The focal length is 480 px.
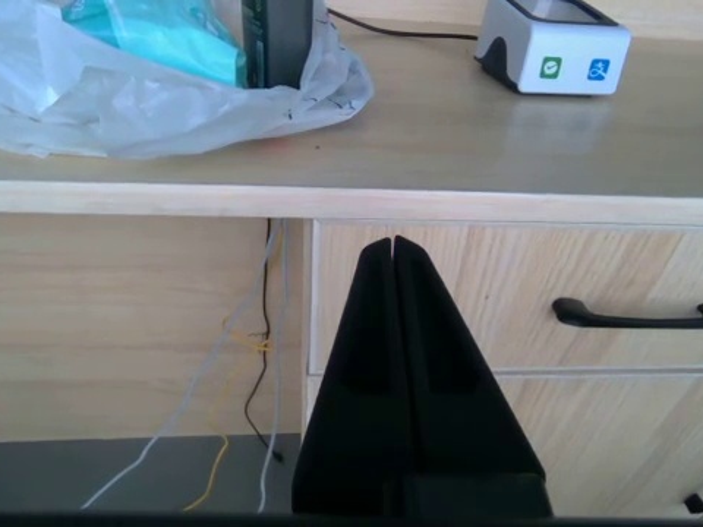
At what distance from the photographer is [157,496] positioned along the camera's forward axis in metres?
1.028

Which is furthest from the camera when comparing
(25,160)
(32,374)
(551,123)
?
(32,374)

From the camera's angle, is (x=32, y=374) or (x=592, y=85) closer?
(x=592, y=85)

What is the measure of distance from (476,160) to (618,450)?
13.03 inches

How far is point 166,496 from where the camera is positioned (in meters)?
1.029

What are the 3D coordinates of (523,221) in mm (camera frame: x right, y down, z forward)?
(101, -24, 283)

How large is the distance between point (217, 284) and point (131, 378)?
0.337m

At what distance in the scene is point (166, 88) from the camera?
20.3 centimetres

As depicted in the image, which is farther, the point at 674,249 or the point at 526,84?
the point at 526,84

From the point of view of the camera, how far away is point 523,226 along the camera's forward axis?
28.4 cm

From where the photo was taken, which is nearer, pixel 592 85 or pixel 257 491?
pixel 592 85

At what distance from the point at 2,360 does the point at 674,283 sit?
111.1 cm

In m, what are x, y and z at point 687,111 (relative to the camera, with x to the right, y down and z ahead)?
(0.265, -0.120, 0.379)

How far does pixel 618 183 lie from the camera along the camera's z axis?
289 millimetres

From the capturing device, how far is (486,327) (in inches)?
13.24

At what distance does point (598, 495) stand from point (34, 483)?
1.114 m

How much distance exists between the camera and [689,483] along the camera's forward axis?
49.6 cm

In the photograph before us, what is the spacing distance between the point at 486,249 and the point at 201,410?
3.166ft

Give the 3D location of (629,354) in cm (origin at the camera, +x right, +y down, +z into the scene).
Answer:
(21.2, 7.1, 36.5)

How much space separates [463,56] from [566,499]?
0.467 meters

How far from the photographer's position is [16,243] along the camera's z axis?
0.772 meters

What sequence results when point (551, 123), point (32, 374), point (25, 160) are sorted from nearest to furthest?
point (25, 160)
point (551, 123)
point (32, 374)

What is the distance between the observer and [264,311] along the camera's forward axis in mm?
908
